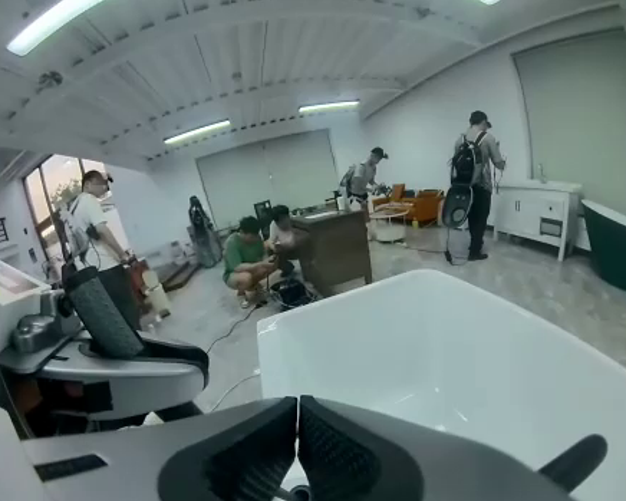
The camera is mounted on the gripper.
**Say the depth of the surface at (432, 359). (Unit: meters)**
0.761 m.

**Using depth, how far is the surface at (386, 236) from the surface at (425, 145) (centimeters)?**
222.3 cm.

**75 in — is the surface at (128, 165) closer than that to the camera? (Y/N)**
N.

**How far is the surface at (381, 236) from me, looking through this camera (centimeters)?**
341.0 cm.

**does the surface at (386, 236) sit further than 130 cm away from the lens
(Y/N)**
Y.

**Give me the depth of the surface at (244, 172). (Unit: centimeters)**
524.6 cm.

